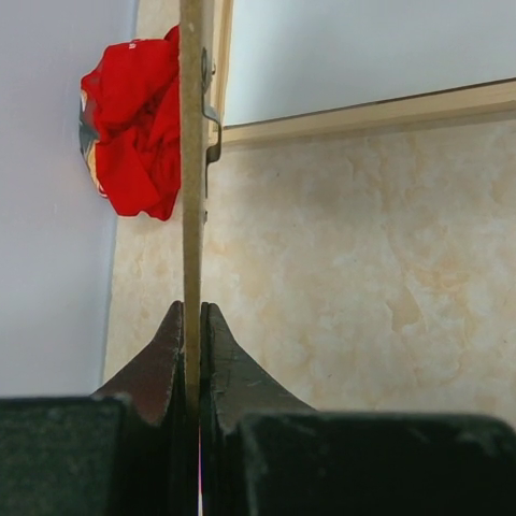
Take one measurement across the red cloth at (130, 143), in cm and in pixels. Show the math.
True size ≈ 23.4 cm
Edge pixels: (129, 42), (132, 215)
Size in pixels = √((132 - 129)² + (215 - 42)²) = 173 px
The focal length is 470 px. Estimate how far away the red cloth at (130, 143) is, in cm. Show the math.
Distance from the camera = focal length × true size / size in pixels = 470 × 23.4 / 173 = 63.6 cm
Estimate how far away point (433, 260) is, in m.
0.402
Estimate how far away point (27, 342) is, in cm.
69.2
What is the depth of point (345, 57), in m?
0.473
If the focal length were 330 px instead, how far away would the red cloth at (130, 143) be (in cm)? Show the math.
Distance from the camera = focal length × true size / size in pixels = 330 × 23.4 / 173 = 44.6 cm
